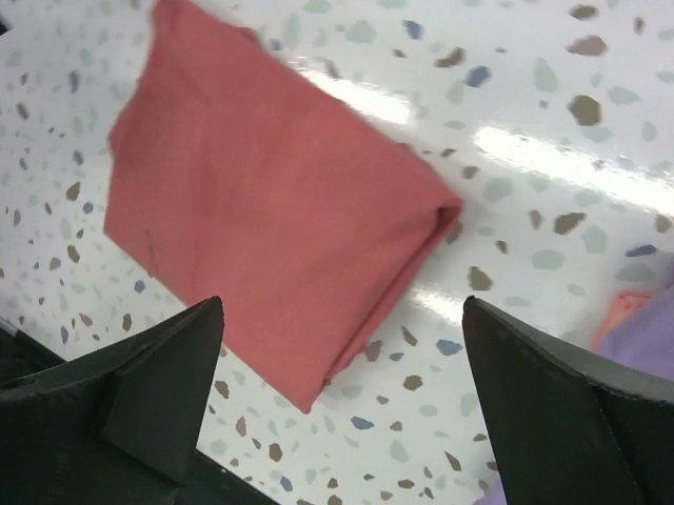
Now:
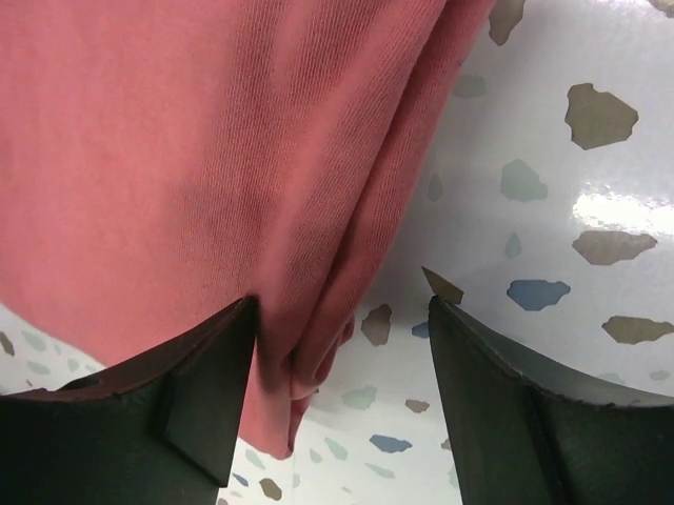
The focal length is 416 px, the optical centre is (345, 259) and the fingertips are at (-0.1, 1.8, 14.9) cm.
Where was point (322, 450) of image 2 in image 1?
[320, 424]
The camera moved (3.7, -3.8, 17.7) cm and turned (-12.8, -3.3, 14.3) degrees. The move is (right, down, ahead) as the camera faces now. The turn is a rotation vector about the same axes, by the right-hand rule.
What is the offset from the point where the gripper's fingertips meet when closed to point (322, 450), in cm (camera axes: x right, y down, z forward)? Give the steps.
Match in image 1: (320, 424)
Lens distortion: small
Without the rotation = (320, 424) rotated by (12.8, 3.3, -14.3) degrees = (373, 323)
Disparity in y = 323 - 450 = -127 px
Pixels from centre = 323 - 259 = 64 px
Depth = (focal length × move down - pixels from centre × move ahead) / disparity = (416 × (-3.8) - 64 × 17.7) / (-127) = (-1580.8 - 1132.8) / (-127) = -2713.6 / (-127) = 21.4 cm
Right of the camera = (x - centre x) × depth / focal length = (322 - 345) × 21.4 / 416 = -1.2 cm
Down from the camera = (y - centre y) × depth / focal length = (450 - 259) × 21.4 / 416 = 9.8 cm
Offset = (right, down, depth) - fingertips = (-1.2, 9.8, 21.4) - (-0.1, 1.8, 14.9) = (-1.1, 8.0, 6.5) cm
Between the fingers? no
